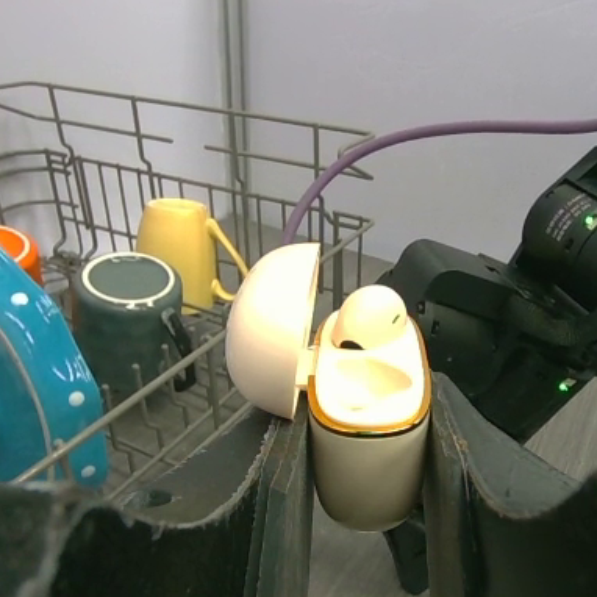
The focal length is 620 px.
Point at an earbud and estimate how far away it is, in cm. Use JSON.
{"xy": [372, 314], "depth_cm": 11.7}
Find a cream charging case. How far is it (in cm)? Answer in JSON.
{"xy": [369, 396], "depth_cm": 10.8}
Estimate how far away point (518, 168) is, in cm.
77.2
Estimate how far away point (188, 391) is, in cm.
53.4
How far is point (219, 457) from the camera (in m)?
0.09
